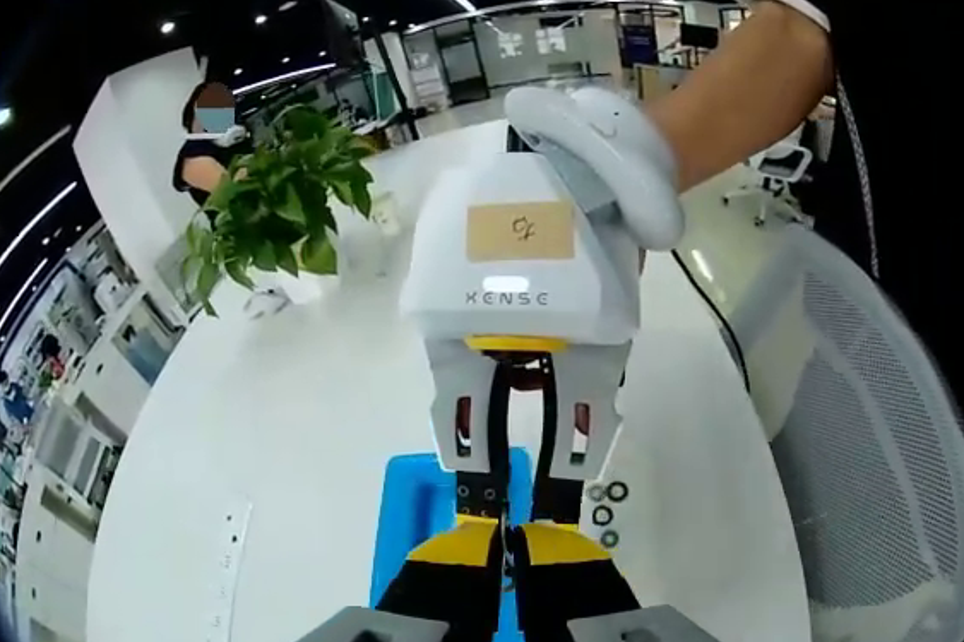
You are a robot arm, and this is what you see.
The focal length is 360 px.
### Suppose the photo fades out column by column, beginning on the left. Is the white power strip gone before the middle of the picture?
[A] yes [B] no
[A]

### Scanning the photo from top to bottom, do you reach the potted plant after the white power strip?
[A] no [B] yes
[A]

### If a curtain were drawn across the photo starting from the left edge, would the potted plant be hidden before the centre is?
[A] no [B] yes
[B]

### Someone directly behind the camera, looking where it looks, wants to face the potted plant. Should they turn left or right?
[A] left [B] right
[A]

